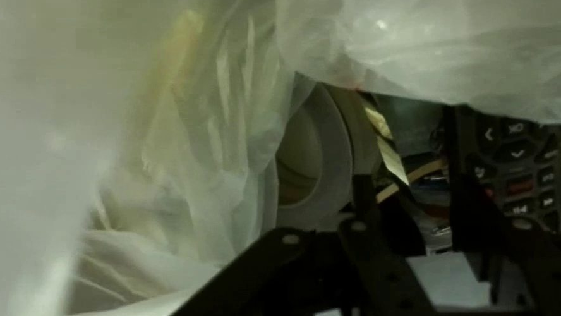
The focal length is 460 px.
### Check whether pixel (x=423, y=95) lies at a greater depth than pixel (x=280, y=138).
No.

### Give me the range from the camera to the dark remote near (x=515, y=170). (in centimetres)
17.2

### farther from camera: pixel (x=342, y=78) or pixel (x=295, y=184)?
pixel (x=295, y=184)

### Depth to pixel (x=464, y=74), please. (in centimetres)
11.8

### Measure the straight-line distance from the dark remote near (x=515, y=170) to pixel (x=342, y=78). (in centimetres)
9.1

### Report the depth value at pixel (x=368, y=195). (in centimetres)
14.6

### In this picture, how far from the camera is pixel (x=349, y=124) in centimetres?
17.0

